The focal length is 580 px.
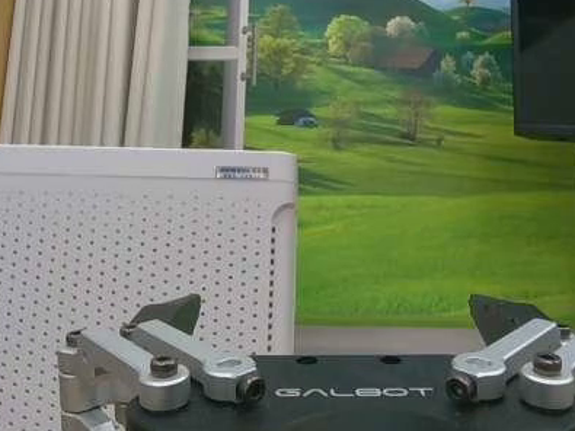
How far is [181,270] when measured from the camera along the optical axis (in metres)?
0.763

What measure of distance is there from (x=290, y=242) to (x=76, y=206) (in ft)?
0.951

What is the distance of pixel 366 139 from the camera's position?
4.236 ft

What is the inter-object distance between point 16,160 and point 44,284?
17.2 cm

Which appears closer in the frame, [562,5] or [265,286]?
[265,286]

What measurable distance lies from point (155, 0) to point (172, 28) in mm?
66

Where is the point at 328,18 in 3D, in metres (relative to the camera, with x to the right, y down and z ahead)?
(0.096, -0.465, 1.318)

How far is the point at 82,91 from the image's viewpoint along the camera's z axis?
46.19 inches

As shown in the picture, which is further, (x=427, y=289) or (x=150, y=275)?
(x=427, y=289)

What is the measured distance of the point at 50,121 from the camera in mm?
1169

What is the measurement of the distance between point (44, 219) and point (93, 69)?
1.673 feet

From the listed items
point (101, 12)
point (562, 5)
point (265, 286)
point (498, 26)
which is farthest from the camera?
point (498, 26)

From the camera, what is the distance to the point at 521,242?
1.255m

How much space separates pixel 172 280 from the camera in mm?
762

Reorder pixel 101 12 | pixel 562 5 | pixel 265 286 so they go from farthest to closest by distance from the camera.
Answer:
pixel 101 12 → pixel 562 5 → pixel 265 286

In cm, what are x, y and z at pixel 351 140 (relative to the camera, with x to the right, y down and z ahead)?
(14.5, -17.1, 129.3)

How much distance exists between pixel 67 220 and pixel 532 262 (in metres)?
0.962

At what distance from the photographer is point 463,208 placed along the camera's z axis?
1.268m

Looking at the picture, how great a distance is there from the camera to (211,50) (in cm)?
132.7

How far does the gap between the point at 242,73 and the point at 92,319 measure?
2.429 feet

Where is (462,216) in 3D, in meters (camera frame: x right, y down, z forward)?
(0.388, 0.001, 1.267)

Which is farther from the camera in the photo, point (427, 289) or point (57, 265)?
point (427, 289)

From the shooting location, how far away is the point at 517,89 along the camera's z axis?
101.6cm
